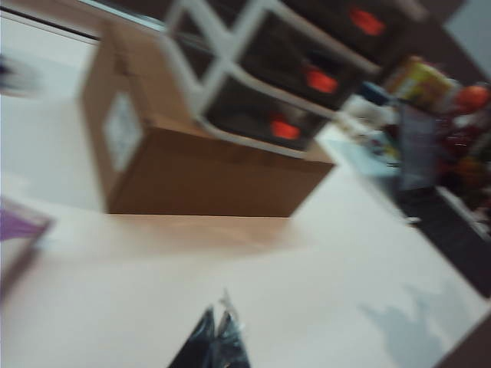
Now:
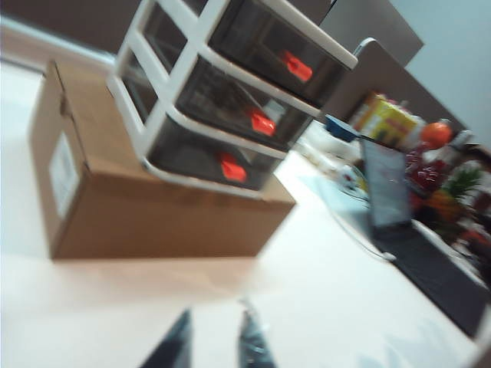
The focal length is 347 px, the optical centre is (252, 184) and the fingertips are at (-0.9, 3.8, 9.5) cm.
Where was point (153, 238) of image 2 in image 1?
[201, 195]
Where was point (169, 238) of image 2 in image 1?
[215, 196]
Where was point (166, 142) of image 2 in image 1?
[222, 100]
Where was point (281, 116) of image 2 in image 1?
[337, 73]
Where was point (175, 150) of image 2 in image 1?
[229, 108]
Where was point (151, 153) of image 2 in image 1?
[208, 110]
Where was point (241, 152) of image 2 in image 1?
[292, 111]
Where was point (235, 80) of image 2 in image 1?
[298, 35]
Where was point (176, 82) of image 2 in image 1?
[238, 38]
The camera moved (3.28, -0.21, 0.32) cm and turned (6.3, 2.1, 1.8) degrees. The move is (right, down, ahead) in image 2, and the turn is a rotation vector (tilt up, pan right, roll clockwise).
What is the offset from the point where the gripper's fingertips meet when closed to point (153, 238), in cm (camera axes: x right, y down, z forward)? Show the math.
Same point in image 1: (201, 195)
Lens distortion: small
With the camera's turn undone = (201, 195) rotated by (-6.3, -2.1, -1.8) degrees = (188, 235)
Shift in x = 188 - 153 = 35 px
Pixels from centre = 188 - 252 = -64 px
Depth = (focal length * move right - pixels from centre * move ahead) / shift = (347 * 3.28 - (-64) * 0.32) / 35 = (1138.16 - (-20.48)) / 35 = 1158.64 / 35 = 33.1 cm
Right of the camera: about -9.3 cm
Down from the camera: about 5.1 cm
Offset = (right, down, depth) - fingertips = (-9.3, 5.1, 33.1) - (-0.9, 3.8, 9.5) = (-8.4, 1.3, 23.6) cm
Between the fingers? no
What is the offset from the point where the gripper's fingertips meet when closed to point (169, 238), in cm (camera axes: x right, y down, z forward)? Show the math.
Same point in image 1: (215, 196)
Lens distortion: small
With the camera's turn undone = (215, 196) rotated by (-6.3, -2.1, -1.8) degrees = (203, 236)
Shift in x = 203 - 169 = 34 px
Pixels from centre = 203 - 252 = -49 px
Depth = (focal length * move right - pixels from centre * move ahead) / shift = (347 * 3.28 - (-49) * 0.32) / 34 = (1138.16 - (-15.68)) / 34 = 1153.84 / 34 = 33.9 cm
Right of the camera: about -8.0 cm
Down from the camera: about 5.3 cm
Offset = (right, down, depth) - fingertips = (-8.0, 5.3, 33.9) - (-0.9, 3.8, 9.5) = (-7.1, 1.5, 24.4) cm
Between the fingers? no
